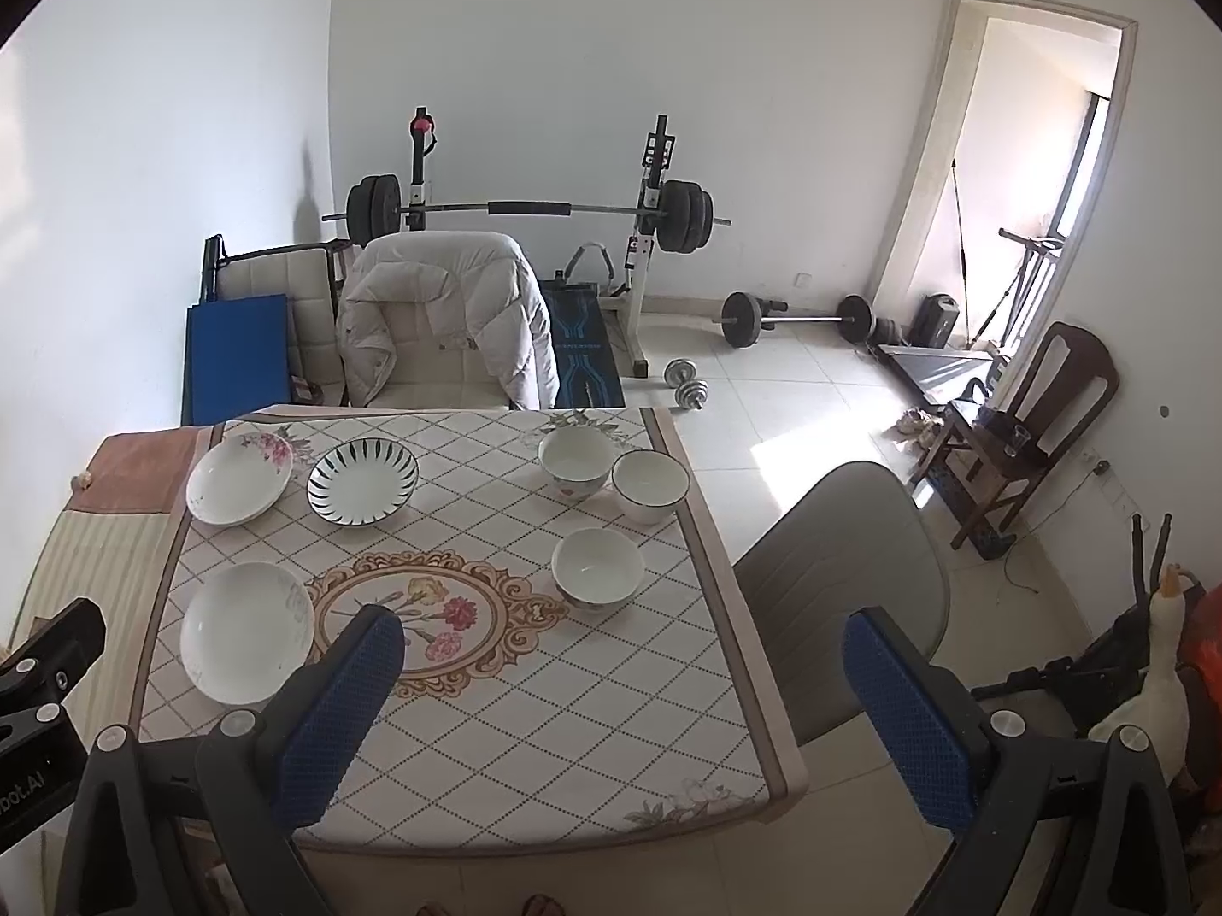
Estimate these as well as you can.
How wide do my fingers need to spread to hold the plain white bowl located at (595,566)?
(A) 6.0 cm
(B) 11.6 cm
(B) 11.6 cm
Say which is nearer to the lens: the white jacket or the white plate located at (362,481).
(A) the white jacket
(B) the white plate
(B) the white plate
How far is the plain white bowl located at (595,566) from where the picture was taken?
(A) 68.2 cm
(B) 31.6 cm
(C) 317.9 cm
(D) 147.3 cm
(A) 68.2 cm
